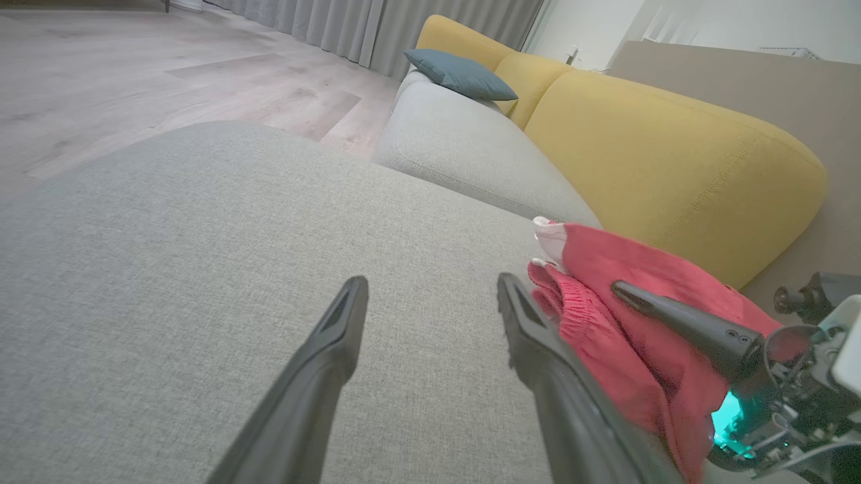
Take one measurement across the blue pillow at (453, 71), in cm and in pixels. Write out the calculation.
Actual span ≈ 66.3 cm
Opposite edges: (404, 51), (517, 98)
Apparent span = √((517 − 404)² + (98 − 51)²) = 122 px
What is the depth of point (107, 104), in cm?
100.8
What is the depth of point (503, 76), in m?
2.302
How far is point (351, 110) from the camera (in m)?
1.947
